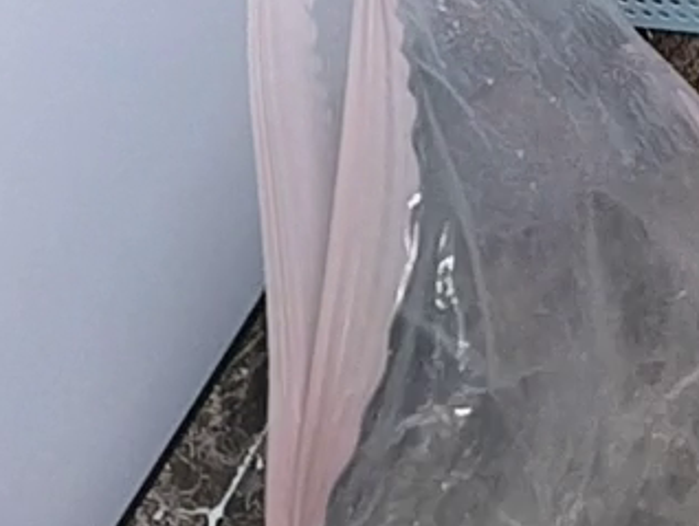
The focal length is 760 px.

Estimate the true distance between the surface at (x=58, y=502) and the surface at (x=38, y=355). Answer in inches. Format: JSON {"answer_in": 5.7}
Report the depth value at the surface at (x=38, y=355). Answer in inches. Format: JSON {"answer_in": 22.3}
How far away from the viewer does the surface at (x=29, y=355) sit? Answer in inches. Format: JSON {"answer_in": 22.1}
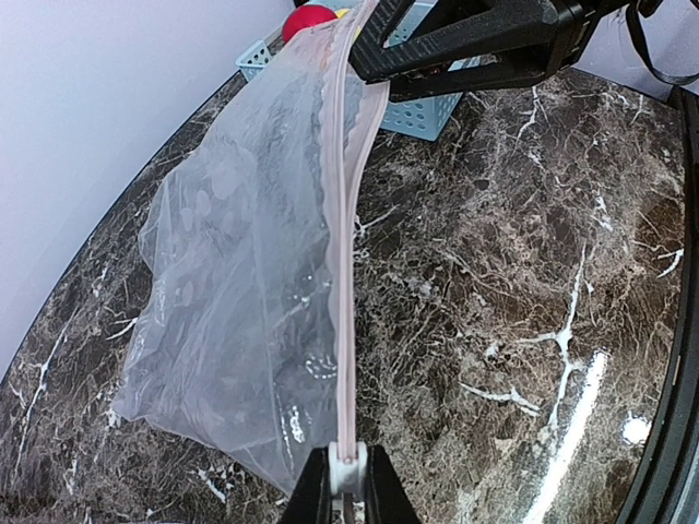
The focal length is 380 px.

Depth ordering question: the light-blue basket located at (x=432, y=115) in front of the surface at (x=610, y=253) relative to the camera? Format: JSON {"answer": false}
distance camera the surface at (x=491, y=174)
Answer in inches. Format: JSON {"answer_in": 14.7}
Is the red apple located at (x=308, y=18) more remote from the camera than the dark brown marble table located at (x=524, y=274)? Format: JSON {"answer": true}
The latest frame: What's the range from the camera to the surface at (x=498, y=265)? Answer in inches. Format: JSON {"answer_in": 12.7}
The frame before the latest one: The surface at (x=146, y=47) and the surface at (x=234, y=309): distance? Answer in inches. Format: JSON {"answer_in": 9.6}
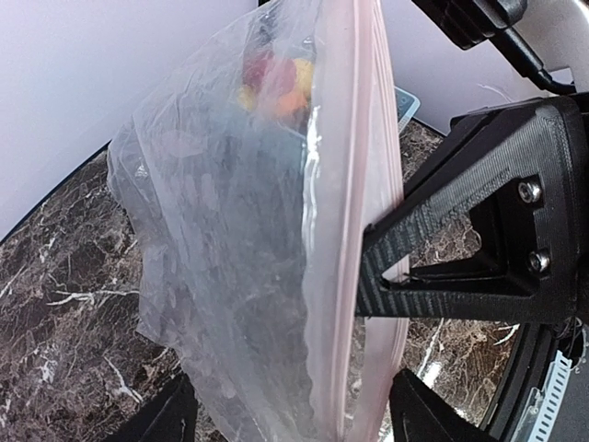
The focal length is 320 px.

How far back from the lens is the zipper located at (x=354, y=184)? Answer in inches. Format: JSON {"answer_in": 3.0}
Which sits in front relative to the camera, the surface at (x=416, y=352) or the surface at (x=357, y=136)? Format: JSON {"answer": "surface at (x=357, y=136)"}
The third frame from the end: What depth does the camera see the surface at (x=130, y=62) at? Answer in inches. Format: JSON {"answer_in": 21.7}
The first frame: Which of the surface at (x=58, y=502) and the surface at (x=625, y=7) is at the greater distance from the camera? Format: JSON {"answer": "surface at (x=58, y=502)"}
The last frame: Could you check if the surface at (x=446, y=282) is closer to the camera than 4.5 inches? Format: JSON {"answer": true}
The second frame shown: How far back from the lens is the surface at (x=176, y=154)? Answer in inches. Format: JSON {"answer_in": 20.1}
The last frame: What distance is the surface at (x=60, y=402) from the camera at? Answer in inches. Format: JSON {"answer_in": 10.7}
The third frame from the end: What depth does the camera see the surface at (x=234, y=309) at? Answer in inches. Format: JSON {"answer_in": 26.4}
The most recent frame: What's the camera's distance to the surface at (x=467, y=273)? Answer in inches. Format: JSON {"answer_in": 3.7}
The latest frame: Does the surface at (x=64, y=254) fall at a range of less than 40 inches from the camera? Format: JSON {"answer": true}
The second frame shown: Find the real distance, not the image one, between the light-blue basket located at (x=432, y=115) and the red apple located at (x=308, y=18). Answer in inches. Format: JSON {"answer_in": 8.5}
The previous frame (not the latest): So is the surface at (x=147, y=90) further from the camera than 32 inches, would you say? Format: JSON {"answer": false}
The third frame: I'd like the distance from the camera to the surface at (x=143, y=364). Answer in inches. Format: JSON {"answer_in": 12.3}
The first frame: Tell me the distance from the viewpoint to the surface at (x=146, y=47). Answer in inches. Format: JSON {"answer_in": 21.9}
